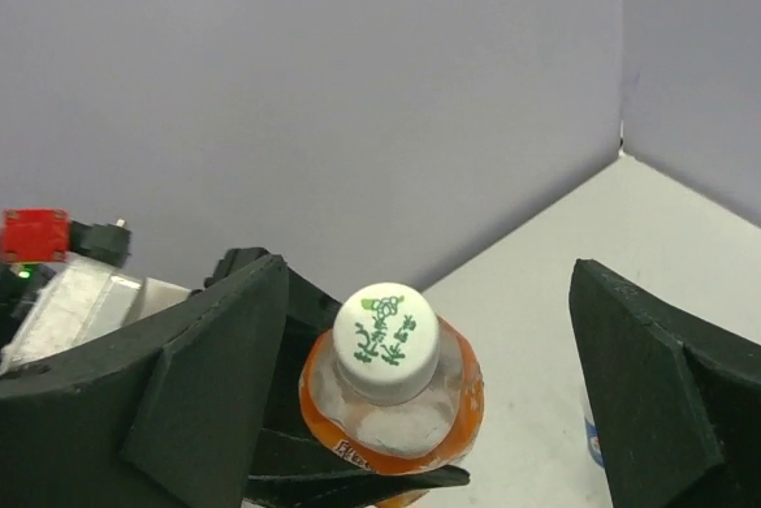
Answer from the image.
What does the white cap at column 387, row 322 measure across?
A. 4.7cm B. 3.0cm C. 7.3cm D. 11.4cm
B. 3.0cm
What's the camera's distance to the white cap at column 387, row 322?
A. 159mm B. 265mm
A. 159mm
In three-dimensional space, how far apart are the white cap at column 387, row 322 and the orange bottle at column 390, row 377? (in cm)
1.5cm
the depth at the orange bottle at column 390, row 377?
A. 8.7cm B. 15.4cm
B. 15.4cm
